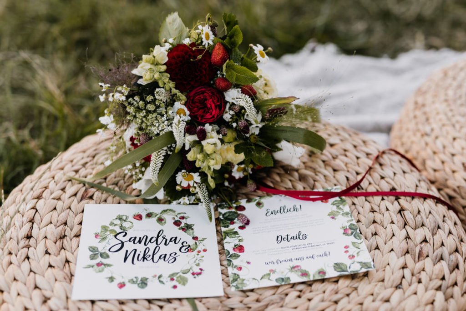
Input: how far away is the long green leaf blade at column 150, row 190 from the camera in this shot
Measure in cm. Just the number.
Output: 65.5
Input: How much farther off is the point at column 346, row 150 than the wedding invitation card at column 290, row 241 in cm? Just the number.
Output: 10.7
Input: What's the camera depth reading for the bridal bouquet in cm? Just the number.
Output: 63.8
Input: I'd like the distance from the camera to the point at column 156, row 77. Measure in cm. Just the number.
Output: 63.4
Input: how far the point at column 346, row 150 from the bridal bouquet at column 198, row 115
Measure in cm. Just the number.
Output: 22.5
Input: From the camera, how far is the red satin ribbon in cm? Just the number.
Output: 71.0
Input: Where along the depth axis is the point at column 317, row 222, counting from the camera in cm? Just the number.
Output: 68.3
